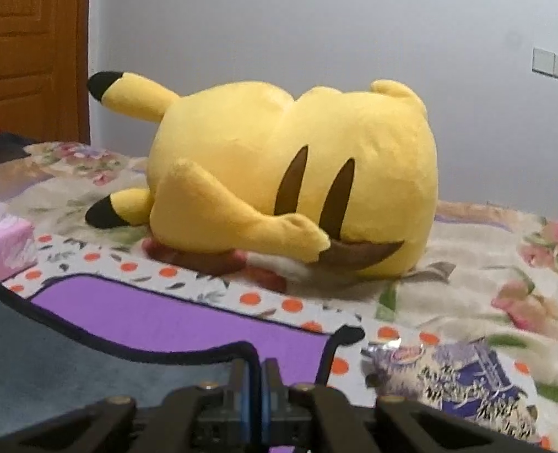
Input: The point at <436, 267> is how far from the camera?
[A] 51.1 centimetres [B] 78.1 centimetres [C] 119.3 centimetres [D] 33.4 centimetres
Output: A
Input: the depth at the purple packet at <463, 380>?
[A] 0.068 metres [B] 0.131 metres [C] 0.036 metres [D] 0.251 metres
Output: D
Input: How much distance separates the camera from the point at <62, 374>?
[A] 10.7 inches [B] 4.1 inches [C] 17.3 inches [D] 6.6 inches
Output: D
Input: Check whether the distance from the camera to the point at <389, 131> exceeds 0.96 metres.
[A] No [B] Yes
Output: A
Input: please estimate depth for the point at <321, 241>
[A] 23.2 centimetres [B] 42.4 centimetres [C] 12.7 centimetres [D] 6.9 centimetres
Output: B
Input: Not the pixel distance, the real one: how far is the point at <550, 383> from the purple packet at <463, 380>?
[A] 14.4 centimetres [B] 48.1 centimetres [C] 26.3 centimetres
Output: A
